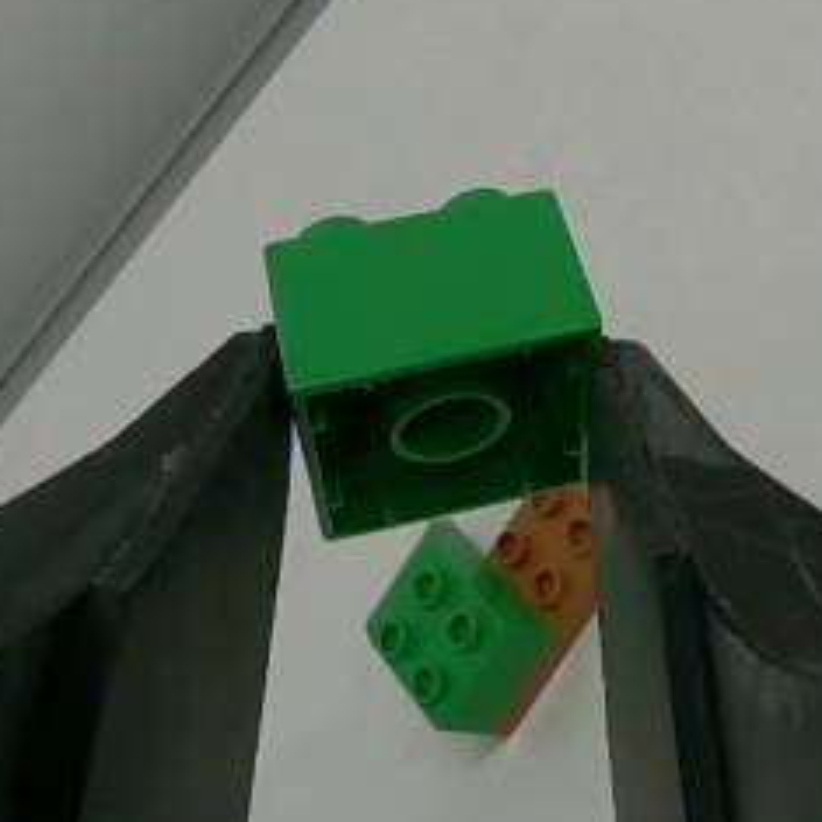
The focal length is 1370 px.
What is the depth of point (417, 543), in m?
0.385
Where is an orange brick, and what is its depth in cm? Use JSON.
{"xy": [543, 550], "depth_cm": 34.6}
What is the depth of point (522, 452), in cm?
15.1
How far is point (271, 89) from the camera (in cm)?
50.6
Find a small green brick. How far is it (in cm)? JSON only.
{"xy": [459, 638], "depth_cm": 33.0}
